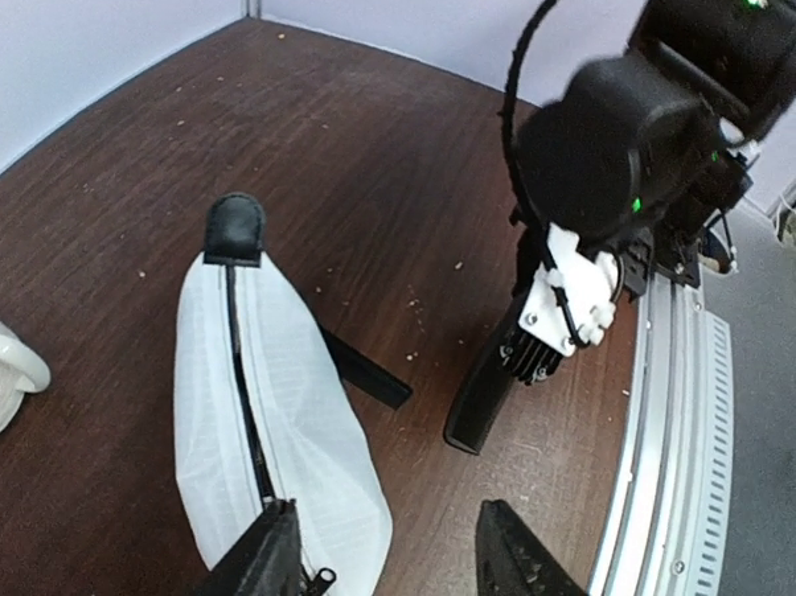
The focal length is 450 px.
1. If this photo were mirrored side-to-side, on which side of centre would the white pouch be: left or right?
Right.
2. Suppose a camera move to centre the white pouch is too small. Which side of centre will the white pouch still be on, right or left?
Left.
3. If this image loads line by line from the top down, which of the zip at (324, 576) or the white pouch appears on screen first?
The white pouch.
